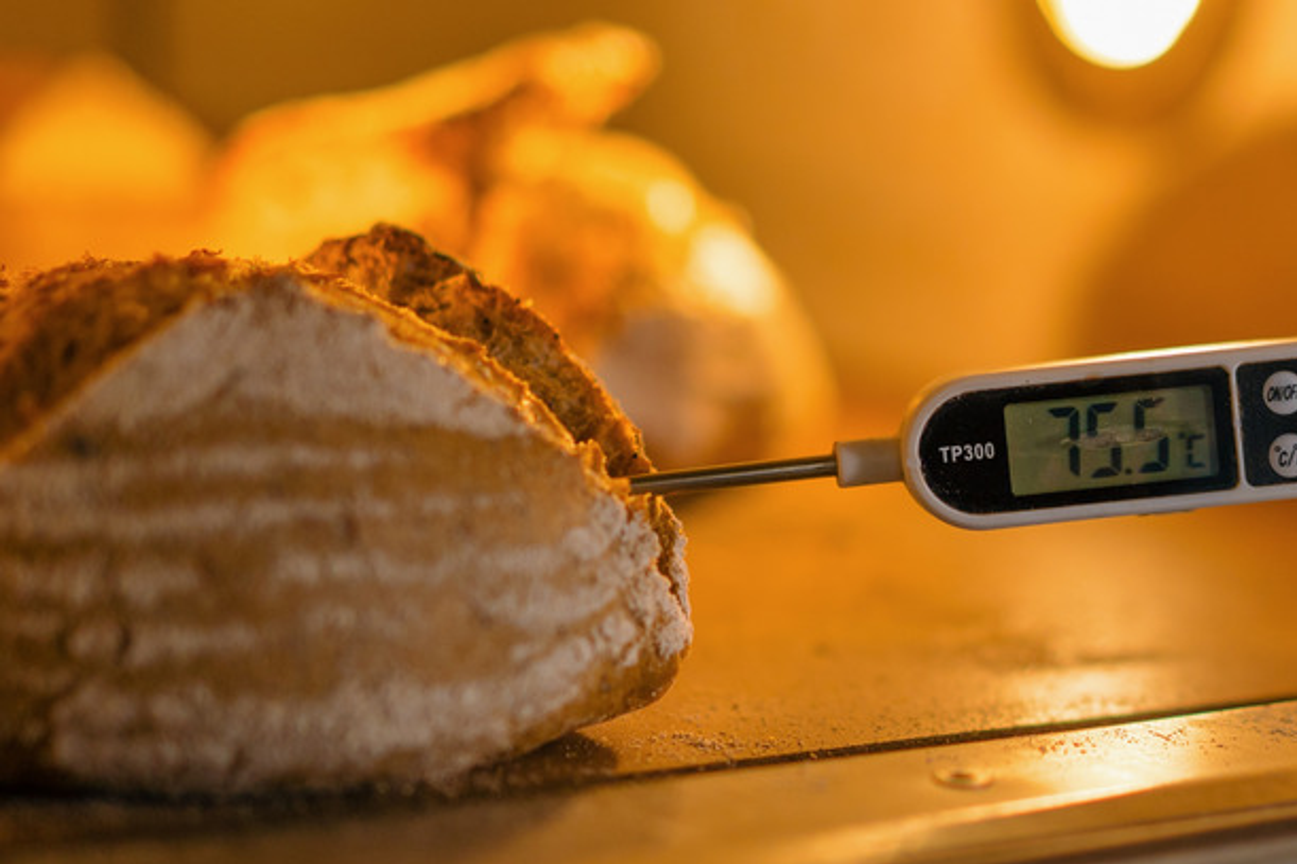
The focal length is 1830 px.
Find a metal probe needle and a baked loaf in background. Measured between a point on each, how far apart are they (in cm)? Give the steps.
Metal probe needle: pixel (786, 470), depth ≈ 25.3 cm
Baked loaf in background: pixel (550, 232), depth ≈ 42.9 cm
Offset in the image plane ≈ 8.1 cm
Depth offset = 42.9 - 25.3 = 17.6 cm
Straight-line distance = √(offset in the image plane² + depth offset²) = √(8.1² + 17.6²) = 19.4 cm
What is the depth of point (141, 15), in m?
0.476
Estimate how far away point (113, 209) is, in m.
0.449
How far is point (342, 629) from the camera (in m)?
0.218
